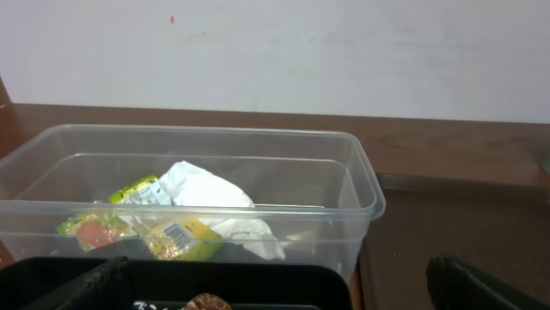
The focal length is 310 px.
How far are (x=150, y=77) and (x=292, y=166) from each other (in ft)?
1.298

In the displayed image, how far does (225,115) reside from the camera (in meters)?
0.608

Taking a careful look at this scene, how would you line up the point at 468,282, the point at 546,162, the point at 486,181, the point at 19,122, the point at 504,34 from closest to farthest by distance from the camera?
the point at 468,282
the point at 486,181
the point at 546,162
the point at 504,34
the point at 19,122

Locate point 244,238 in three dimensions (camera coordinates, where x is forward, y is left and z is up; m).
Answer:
(0.244, 0.024, -0.066)

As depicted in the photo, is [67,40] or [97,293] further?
[67,40]

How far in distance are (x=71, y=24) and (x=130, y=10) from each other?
0.116m

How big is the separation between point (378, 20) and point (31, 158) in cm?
52.6

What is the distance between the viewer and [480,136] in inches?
21.66

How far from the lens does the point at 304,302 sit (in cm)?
26.2

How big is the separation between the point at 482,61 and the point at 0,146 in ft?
2.732

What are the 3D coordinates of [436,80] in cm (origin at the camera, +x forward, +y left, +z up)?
(57.5, -30.4, 14.0)

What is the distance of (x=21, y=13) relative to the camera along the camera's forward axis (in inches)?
21.93

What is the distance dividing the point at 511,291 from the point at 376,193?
0.587ft

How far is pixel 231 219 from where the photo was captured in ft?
0.756

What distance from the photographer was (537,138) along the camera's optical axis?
55.0 centimetres

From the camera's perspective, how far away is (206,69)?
0.588 metres

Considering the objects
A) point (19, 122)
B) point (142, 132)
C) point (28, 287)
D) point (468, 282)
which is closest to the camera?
point (468, 282)

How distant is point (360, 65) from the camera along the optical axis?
22.38 inches

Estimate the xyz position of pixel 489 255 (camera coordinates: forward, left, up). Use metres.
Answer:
(0.312, -0.224, -0.105)

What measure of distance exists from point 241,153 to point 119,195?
0.136 m

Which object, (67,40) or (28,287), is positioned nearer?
(28,287)

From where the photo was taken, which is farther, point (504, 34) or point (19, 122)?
point (19, 122)

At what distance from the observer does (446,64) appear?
1.836 ft
